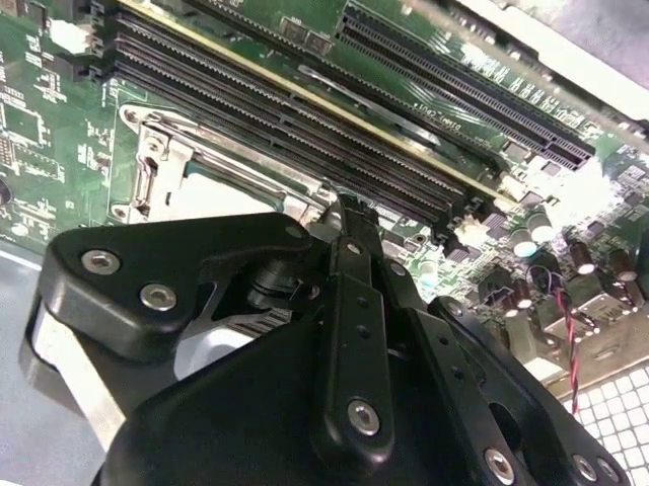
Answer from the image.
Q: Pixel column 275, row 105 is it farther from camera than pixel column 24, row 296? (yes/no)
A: no
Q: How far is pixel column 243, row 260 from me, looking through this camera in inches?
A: 3.7 inches
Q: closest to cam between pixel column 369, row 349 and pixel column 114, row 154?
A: pixel column 369, row 349
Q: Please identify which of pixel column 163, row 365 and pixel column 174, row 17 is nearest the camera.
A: pixel column 163, row 365
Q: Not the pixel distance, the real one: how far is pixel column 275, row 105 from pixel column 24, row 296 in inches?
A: 7.0 inches
